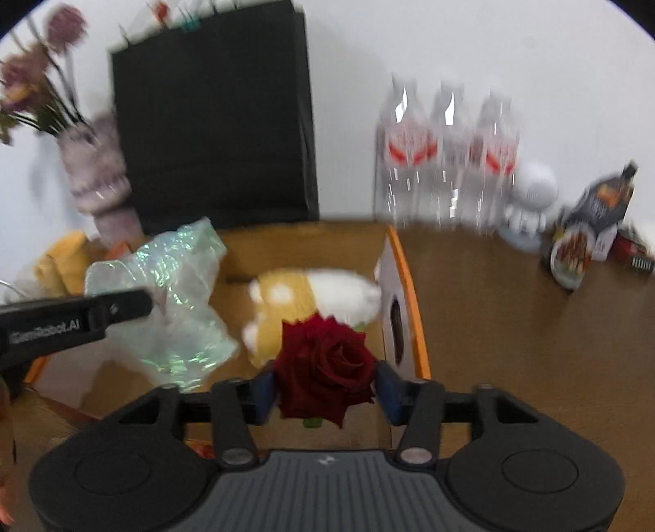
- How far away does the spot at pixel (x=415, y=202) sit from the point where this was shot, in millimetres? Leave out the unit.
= 429
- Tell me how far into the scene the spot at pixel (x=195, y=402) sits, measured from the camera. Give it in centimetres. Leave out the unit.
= 8.1
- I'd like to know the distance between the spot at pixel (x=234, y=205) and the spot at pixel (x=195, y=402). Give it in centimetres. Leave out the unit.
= 32.4
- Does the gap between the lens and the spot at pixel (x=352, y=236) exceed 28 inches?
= No.
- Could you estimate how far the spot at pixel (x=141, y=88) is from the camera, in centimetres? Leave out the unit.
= 25.3
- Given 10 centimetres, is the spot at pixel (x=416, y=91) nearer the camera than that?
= No.
